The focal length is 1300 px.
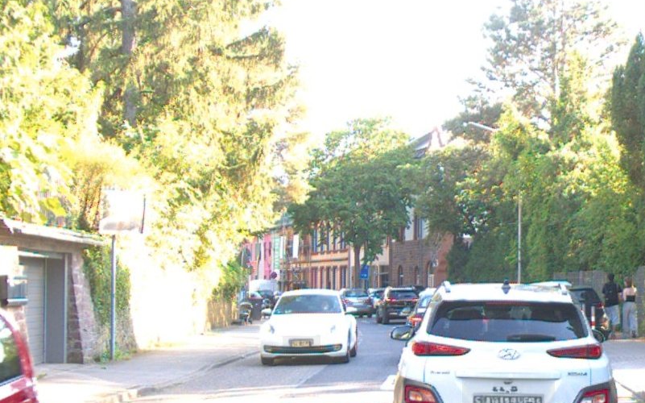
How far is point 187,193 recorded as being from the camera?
117 ft

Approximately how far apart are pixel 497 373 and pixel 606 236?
104 ft

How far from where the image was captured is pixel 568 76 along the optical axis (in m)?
53.7

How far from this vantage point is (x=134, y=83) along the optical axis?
1391 inches

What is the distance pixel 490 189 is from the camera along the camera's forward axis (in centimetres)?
6576

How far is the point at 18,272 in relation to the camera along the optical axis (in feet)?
72.0

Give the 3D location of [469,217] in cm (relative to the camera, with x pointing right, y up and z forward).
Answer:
(840, -86, 7446)

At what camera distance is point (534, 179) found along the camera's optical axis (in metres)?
54.5

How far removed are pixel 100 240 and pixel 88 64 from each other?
13087 millimetres

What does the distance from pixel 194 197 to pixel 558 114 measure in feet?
69.7

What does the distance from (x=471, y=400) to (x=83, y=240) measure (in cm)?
1628

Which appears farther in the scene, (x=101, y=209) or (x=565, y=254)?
(x=565, y=254)

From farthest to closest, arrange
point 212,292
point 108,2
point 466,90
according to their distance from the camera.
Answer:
point 466,90 → point 212,292 → point 108,2

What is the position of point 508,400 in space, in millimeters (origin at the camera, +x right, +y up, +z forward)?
(1372, -1403, 9500)

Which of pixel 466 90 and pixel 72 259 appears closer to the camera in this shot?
pixel 72 259

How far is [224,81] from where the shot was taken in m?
39.3

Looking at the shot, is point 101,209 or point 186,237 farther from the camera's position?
point 186,237

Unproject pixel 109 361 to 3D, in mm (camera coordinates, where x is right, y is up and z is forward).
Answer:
(-4282, -3114, 27096)

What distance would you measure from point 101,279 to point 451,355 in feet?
59.9

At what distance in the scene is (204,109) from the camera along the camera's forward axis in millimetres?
37884

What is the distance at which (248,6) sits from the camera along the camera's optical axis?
39222mm

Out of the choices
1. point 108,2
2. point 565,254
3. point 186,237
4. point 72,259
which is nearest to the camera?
point 72,259

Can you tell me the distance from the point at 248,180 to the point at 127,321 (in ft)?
27.2
